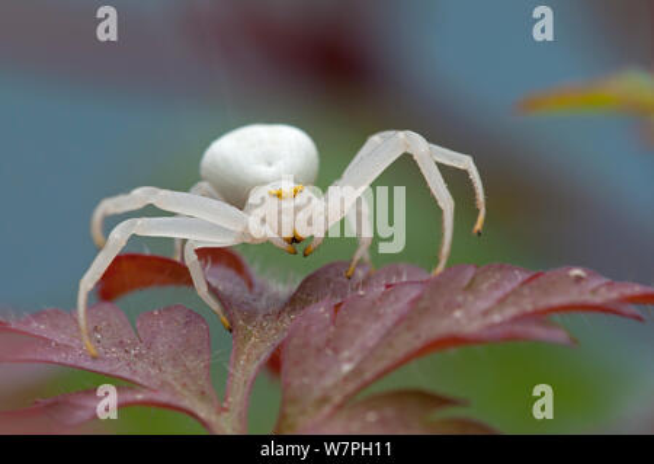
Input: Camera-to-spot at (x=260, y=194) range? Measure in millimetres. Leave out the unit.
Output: 57
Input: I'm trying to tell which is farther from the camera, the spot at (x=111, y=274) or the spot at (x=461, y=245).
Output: spot at (x=461, y=245)
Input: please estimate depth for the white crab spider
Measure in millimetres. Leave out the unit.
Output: 58
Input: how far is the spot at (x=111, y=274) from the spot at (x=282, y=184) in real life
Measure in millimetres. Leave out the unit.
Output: 11
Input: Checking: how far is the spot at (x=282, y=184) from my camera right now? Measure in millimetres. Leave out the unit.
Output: 58
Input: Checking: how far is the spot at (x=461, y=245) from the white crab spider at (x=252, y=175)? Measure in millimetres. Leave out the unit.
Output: 22
